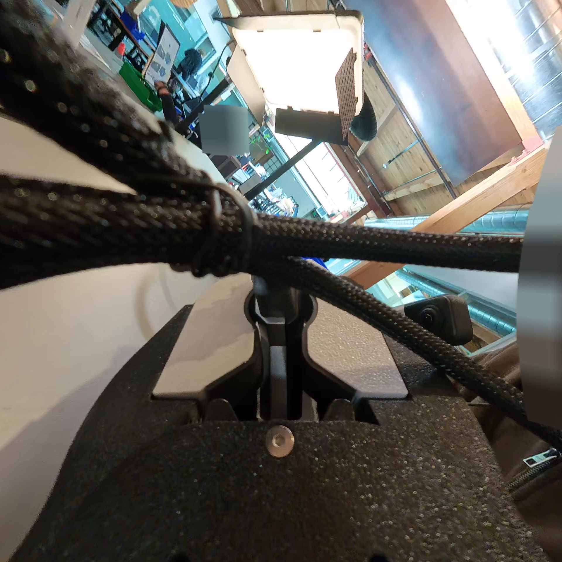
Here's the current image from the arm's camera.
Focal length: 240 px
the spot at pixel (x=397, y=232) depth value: 2.3 inches
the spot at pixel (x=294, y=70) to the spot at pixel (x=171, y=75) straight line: 182.5 inches
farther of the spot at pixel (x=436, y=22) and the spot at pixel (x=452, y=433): the spot at pixel (x=436, y=22)
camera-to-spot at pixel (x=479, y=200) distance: 66.3 inches
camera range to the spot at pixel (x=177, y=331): 3.2 inches
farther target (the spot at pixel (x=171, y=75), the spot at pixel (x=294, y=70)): the spot at pixel (x=171, y=75)
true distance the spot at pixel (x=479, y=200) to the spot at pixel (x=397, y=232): 87.0 inches
